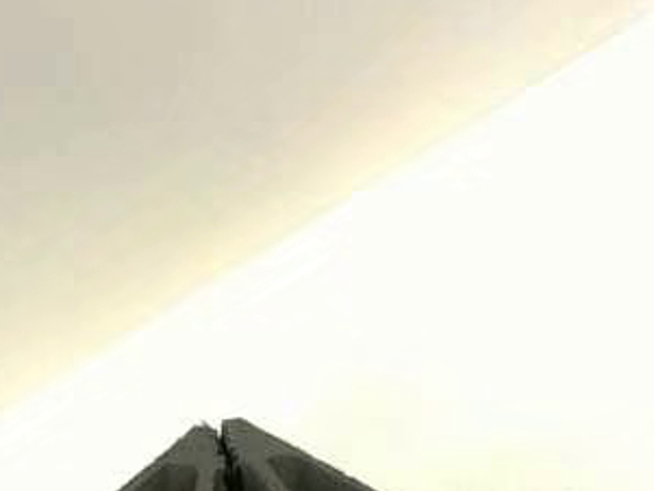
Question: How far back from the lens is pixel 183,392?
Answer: 0.461 m

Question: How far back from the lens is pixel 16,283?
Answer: 0.377 m

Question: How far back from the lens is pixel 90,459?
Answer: 0.444 m

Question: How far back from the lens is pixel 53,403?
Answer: 0.455 m

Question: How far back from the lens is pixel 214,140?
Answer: 0.390 m

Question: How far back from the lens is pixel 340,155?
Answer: 0.468 m

